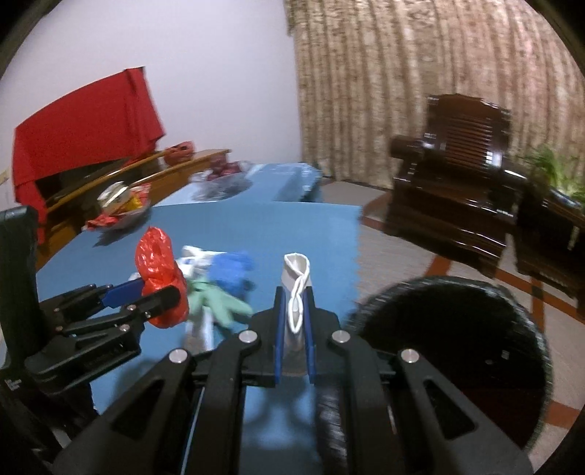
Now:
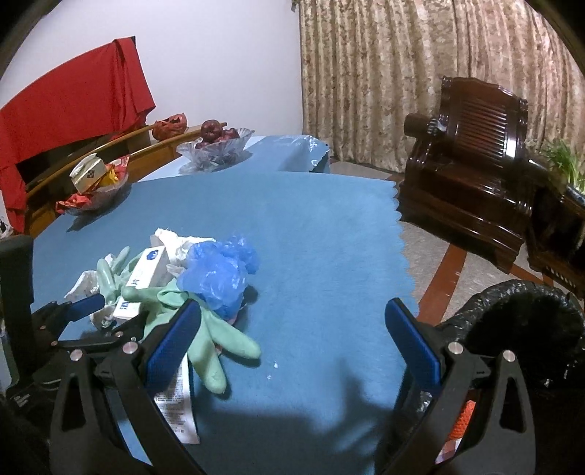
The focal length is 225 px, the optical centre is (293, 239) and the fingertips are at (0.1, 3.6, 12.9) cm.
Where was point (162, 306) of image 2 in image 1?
[194, 289]
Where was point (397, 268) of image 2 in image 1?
[351, 271]
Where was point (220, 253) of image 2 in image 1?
[230, 259]
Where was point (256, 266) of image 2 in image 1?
[253, 266]
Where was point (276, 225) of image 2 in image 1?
[269, 243]
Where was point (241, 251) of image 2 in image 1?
[244, 257]
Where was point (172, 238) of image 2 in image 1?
[197, 251]
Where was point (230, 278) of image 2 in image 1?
[236, 273]
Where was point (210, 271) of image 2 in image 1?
[223, 269]
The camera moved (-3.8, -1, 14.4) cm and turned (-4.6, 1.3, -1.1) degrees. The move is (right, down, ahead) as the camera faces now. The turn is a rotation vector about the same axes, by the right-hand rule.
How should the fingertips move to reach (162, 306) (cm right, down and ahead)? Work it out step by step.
In image 1: (194, 289)
Lens distortion: too large to triangulate
Depth by eye ≈ 17.4 cm
Right of the camera ≈ -12.1 cm
Down from the camera ≈ 6.1 cm
From the fingertips = (right, down, depth) - fingertips = (-12.1, 6.1, 17.4) - (0.1, 3.6, 12.9) = (-12.2, 2.5, 4.5) cm
If I closed now, would that point be between the fingertips? no
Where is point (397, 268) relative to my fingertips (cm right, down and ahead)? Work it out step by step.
In image 1: (351, 271)
Lens distortion: too large to triangulate
Depth by eye ≈ 26.2 cm
Right of the camera ≈ 13.2 cm
Down from the camera ≈ 3.6 cm
From the fingertips = (right, down, depth) - fingertips = (13.2, 3.6, 26.2) - (0.1, 3.6, 12.9) = (13.1, 0.0, 13.3) cm
If I closed now, would that point be between the fingertips? no
